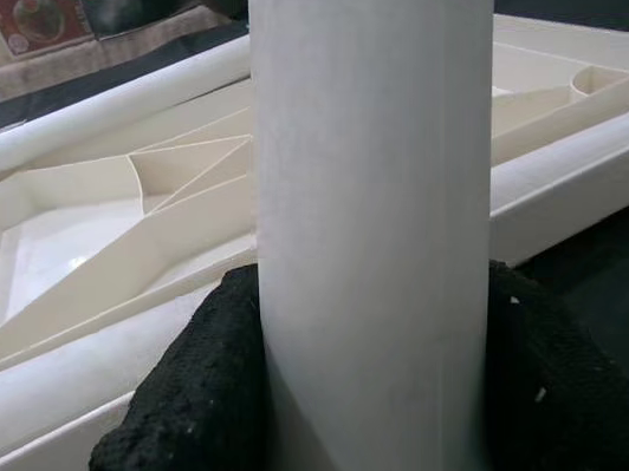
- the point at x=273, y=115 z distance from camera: 6.9 cm
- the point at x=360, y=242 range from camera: 6.4 cm
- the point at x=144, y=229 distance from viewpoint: 24.3 cm
